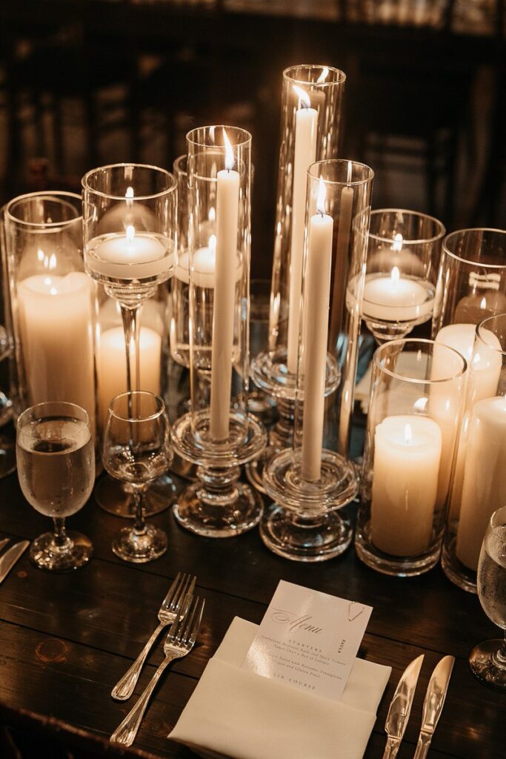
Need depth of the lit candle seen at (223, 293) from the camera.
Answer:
roughly 1.36 m
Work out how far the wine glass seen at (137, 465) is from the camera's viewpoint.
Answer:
roughly 1.35 m
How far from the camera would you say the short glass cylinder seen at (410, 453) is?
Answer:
roughly 1.35 m
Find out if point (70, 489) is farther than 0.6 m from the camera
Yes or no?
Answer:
yes
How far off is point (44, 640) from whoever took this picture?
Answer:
roughly 1.29 m
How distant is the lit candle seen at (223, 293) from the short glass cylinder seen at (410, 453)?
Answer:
roughly 0.23 m
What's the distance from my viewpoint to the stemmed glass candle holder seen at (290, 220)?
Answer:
roughly 1.48 m
